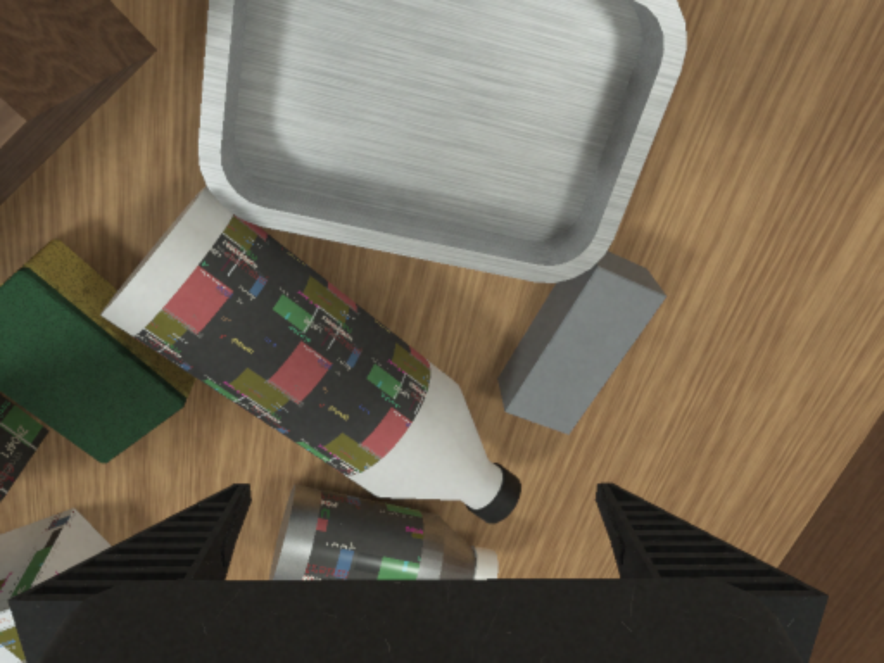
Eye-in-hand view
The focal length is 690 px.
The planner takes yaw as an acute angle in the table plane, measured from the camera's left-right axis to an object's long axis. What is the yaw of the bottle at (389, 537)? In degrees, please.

~19 degrees

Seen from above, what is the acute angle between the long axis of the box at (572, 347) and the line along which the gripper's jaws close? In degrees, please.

~65 degrees

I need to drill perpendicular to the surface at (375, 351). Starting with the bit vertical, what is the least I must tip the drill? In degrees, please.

~67 degrees

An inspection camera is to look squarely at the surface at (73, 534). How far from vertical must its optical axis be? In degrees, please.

~90 degrees

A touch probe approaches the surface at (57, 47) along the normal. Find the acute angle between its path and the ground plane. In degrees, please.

~0 degrees

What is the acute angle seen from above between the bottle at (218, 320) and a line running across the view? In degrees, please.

~45 degrees

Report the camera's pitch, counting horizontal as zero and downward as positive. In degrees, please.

~59 degrees

